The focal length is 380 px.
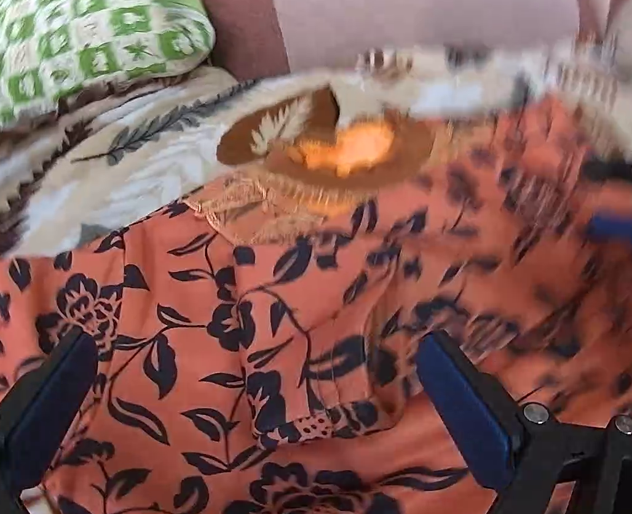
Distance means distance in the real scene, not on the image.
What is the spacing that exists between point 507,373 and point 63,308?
10.21 inches

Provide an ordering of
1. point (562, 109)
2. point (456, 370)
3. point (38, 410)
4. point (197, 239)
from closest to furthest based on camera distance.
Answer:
point (38, 410)
point (456, 370)
point (197, 239)
point (562, 109)

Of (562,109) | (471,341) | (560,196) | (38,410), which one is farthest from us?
(562,109)

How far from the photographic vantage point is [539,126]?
298 millimetres

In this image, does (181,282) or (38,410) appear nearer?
(38,410)

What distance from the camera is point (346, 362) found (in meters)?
0.18

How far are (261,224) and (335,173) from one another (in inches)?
3.08

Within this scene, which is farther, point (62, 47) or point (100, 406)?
point (62, 47)

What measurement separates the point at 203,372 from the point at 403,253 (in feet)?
0.42

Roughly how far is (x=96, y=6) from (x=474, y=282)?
44.6 cm

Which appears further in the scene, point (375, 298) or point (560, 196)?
point (560, 196)

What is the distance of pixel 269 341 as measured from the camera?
186 mm

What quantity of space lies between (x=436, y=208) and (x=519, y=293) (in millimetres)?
81

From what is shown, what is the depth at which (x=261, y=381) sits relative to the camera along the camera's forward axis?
6.77 inches

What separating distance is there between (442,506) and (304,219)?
192 millimetres

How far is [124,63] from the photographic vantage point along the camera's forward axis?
329mm

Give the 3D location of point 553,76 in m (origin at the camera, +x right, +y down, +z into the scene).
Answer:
(0.354, -0.241, 0.417)

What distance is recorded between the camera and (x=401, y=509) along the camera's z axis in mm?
137

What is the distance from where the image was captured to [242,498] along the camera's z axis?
139 millimetres

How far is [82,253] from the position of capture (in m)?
0.22

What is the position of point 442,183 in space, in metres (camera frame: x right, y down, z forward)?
(0.095, -0.053, 0.267)

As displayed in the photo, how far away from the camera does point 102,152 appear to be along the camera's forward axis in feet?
1.06

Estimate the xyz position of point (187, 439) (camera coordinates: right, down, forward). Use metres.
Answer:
(-0.055, 0.085, 0.151)
